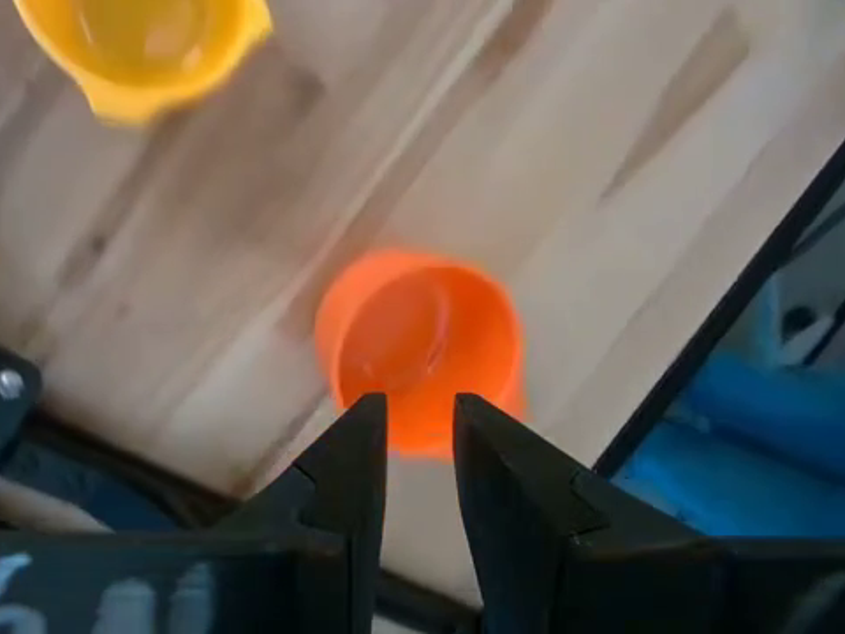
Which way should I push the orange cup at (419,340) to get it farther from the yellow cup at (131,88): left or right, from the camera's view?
right
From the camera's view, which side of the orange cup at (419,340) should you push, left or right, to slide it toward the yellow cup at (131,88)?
right
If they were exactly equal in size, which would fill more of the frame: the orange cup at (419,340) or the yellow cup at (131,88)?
the yellow cup
